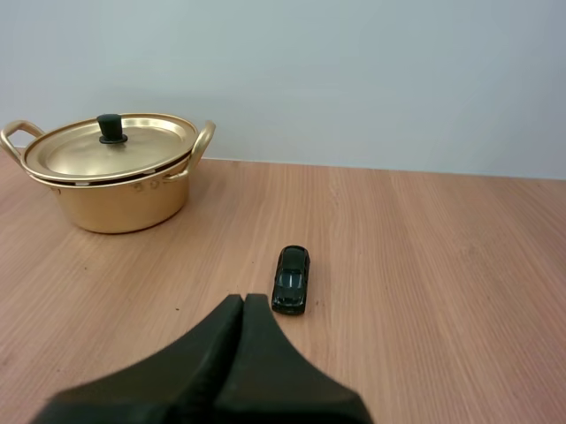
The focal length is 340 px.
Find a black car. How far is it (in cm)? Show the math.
Location: (294, 264)
Edge pixels: (275, 278), (307, 281)
Size in pixels = √((307 - 275)² + (281 - 278)²) = 32 px
Physical size ≈ 2.6 cm
Distance from the camera = focal length × physical size / size in pixels = 340 × 2.6 / 32 = 27.6 cm
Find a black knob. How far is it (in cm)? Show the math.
Location: (110, 121)
Edge pixels: (110, 114), (113, 143)
Size in pixels = √((113 - 110)² + (143 - 114)²) = 29 px
Physical size ≈ 2.9 cm
Distance from the camera = focal length × physical size / size in pixels = 340 × 2.9 / 29 = 34.0 cm
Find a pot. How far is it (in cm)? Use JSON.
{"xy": [115, 170], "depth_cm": 31.3}
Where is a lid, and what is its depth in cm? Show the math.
Location: (104, 147)
Edge pixels: (24, 153), (193, 141)
Size in pixels = √((193 - 24)² + (153 - 141)²) = 169 px
Physical size ≈ 16.6 cm
Distance from the camera = focal length × physical size / size in pixels = 340 × 16.6 / 169 = 33.4 cm
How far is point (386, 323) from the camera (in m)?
0.27
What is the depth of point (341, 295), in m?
0.29
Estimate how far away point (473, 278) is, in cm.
31.0
